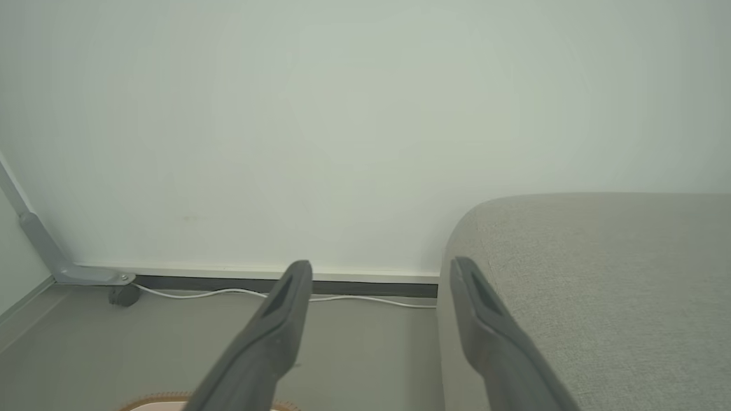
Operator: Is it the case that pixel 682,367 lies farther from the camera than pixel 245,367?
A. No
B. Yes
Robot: B. Yes
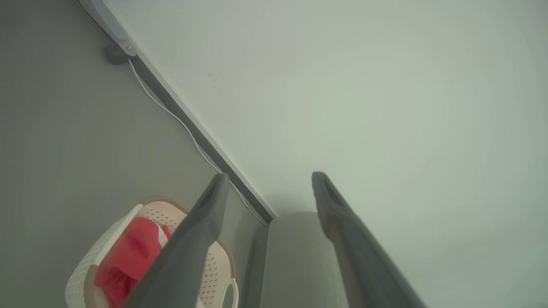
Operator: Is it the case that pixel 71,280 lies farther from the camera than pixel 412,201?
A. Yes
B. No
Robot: B. No
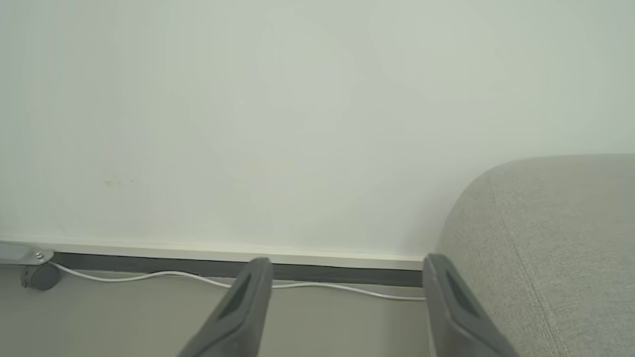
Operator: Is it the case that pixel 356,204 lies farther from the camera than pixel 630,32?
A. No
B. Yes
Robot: B. Yes
